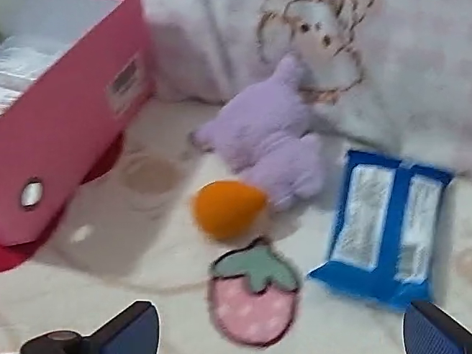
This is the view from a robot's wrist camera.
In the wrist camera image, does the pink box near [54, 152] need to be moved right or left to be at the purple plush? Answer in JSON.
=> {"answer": "right"}
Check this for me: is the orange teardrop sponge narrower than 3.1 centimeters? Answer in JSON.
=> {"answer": false}
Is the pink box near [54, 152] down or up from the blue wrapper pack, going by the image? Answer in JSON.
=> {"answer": "up"}
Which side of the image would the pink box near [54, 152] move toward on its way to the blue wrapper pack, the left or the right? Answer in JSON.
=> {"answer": "right"}
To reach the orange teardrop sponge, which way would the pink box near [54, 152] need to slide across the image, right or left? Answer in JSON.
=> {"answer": "right"}
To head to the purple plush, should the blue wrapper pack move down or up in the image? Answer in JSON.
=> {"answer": "up"}
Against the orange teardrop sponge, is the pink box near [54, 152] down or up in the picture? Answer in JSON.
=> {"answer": "up"}
